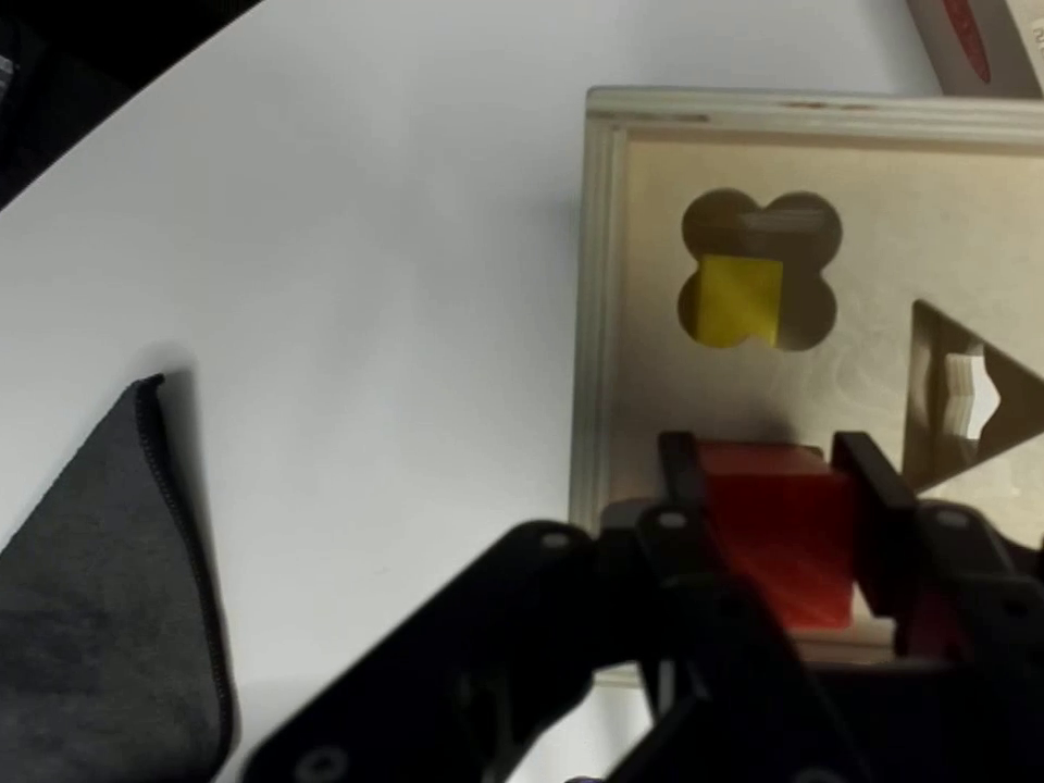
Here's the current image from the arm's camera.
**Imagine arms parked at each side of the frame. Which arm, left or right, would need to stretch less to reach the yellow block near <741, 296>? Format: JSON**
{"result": "right"}

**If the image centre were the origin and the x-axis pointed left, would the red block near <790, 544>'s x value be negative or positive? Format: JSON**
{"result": "negative"}

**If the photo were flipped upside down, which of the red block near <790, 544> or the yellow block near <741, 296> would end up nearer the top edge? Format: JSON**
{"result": "the red block"}

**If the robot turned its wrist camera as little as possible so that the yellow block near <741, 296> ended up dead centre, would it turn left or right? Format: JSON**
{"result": "right"}

